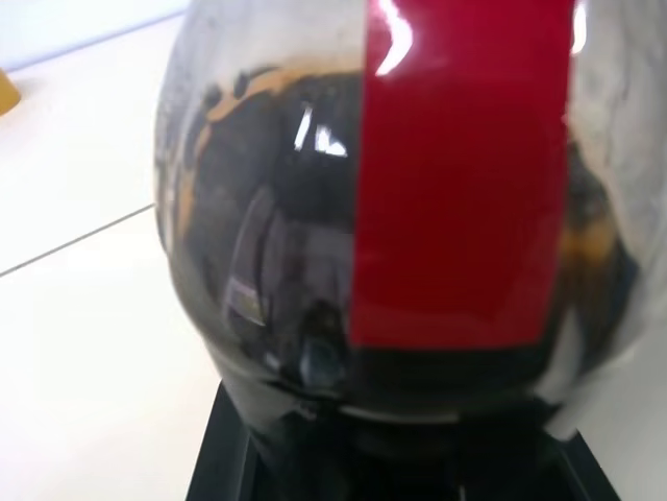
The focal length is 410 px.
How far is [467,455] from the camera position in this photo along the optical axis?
0.07 m

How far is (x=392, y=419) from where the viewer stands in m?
0.07

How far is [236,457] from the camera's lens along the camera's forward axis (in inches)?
2.69

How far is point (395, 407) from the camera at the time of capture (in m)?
0.08

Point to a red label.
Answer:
(459, 167)

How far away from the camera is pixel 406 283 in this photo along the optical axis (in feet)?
0.34

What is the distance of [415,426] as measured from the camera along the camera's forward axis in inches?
2.71
